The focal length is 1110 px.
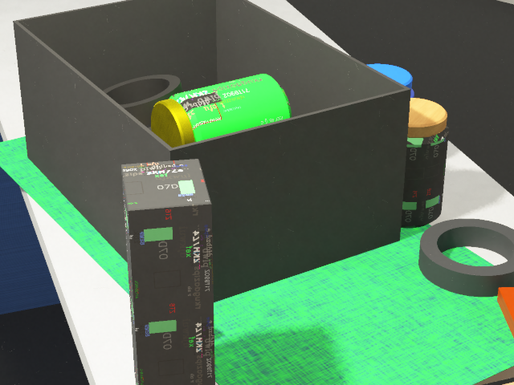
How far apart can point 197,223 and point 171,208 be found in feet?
0.08

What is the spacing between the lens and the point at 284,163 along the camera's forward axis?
3.365 ft

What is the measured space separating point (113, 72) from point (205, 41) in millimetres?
126

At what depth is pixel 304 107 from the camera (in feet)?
4.08

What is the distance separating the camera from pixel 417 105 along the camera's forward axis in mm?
1158

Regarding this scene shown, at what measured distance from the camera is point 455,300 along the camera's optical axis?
41.56 inches

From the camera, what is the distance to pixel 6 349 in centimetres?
236.9

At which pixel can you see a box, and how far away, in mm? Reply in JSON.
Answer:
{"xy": [169, 272], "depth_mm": 828}

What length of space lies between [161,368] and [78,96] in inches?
14.01

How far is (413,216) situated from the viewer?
116.1 cm

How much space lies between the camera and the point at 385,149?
1086 mm

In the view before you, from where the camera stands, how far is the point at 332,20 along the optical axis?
4.18 m

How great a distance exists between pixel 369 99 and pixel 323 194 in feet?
0.33

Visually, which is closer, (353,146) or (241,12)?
(353,146)

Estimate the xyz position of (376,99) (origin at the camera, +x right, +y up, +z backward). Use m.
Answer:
(0.113, 0.088, -1.052)

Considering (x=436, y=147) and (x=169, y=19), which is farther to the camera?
(x=169, y=19)

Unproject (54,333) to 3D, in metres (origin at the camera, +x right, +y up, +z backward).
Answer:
(-0.440, -0.306, -2.420)

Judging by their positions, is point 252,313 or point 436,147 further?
point 436,147
